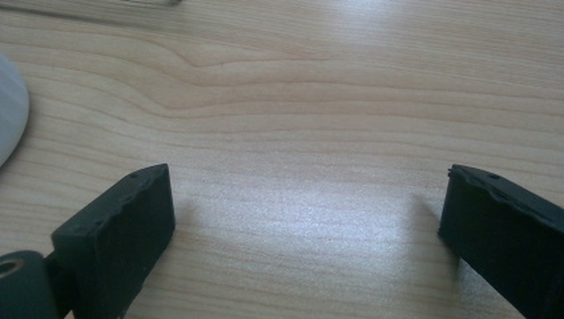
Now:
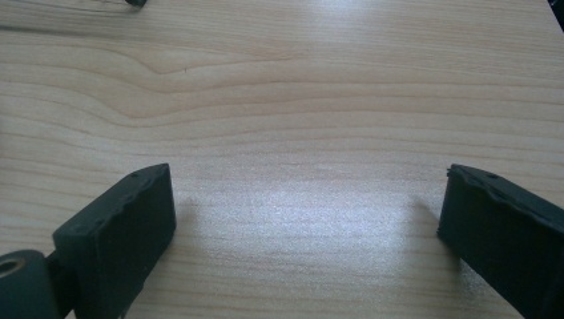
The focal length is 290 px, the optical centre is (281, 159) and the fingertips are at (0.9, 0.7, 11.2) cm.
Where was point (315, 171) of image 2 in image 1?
[348, 173]
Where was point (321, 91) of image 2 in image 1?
[356, 93]
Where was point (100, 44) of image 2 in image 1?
[140, 34]
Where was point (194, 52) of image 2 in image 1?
[231, 47]
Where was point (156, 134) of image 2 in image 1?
[191, 126]
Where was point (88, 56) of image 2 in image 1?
[128, 45]
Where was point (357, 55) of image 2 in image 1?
[393, 59]
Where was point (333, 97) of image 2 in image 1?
[368, 100]
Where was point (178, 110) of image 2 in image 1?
[213, 104]
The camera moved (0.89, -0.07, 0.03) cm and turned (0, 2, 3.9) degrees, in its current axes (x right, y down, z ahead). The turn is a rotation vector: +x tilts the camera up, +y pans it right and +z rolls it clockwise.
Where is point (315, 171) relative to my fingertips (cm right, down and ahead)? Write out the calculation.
Same point in image 1: (348, 173)
Lens distortion: small
With the camera's turn undone = (348, 173) rotated by (0, -2, -3.9) degrees = (338, 169)
Disparity in x = 338 - 315 = 23 px
Pixels from centre = 338 - 281 = 57 px
Depth = (focal length * move right - pixels from centre * move ahead) / disparity = (290 * 0.89 - 57 * 0.03) / 23 = (258.1 - 1.71) / 23 = 256.39 / 23 = 11.1 cm
Right of the camera = (x - centre x) * depth / focal length = (315 - 281) * 11.1 / 290 = 1.3 cm
Down from the camera = (y - centre y) * depth / focal length = (171 - 159) * 11.1 / 290 = 0.5 cm
From the fingertips = (right, down, depth) - fingertips = (1.3, 0.5, 11.1) - (0.9, 0.7, 11.2) = (0.4, -0.2, -0.1) cm
Between the fingers? yes
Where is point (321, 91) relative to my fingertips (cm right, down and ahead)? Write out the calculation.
Same point in image 1: (356, 93)
Lens distortion: small
With the camera's turn undone = (356, 93) rotated by (0, -2, -3.9) degrees = (341, 89)
Disparity in x = 341 - 321 = 20 px
Pixels from centre = 341 - 281 = 60 px
Depth = (focal length * move right - pixels from centre * move ahead) / disparity = (290 * 0.89 - 60 * 0.03) / 20 = (258.1 - 1.8) / 20 = 256.3 / 20 = 12.8 cm
Right of the camera = (x - centre x) * depth / focal length = (321 - 281) * 12.8 / 290 = 1.8 cm
Down from the camera = (y - centre y) * depth / focal length = (91 - 159) * 12.8 / 290 = -3.0 cm
From the fingertips = (right, down, depth) - fingertips = (1.8, -3.0, 12.8) - (0.9, 0.7, 11.2) = (0.9, -3.7, 1.6) cm
Between the fingers? no
